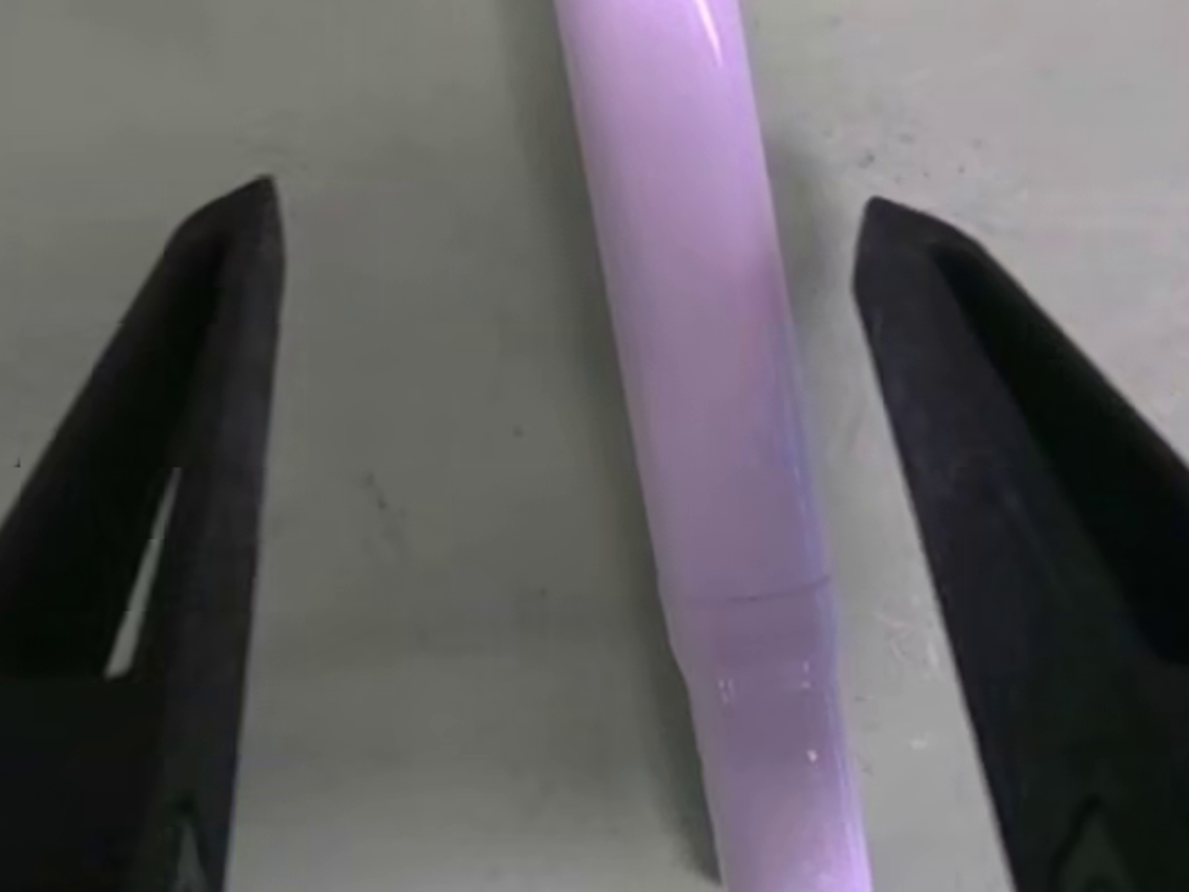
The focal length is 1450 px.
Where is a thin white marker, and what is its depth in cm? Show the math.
Pixel: (691, 203)
Endpoints: (594, 219), (769, 189)
Size in pixels = sqrt((769 - 594)^2 + (219 - 189)^2) = 178 px
Physical size: about 1.6 cm
Distance from the camera = focal length * physical size / size in pixels = 1450 * 1.6 / 178 = 13.0 cm
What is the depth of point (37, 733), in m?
0.079
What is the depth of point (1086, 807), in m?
0.086
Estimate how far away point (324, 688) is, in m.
0.145
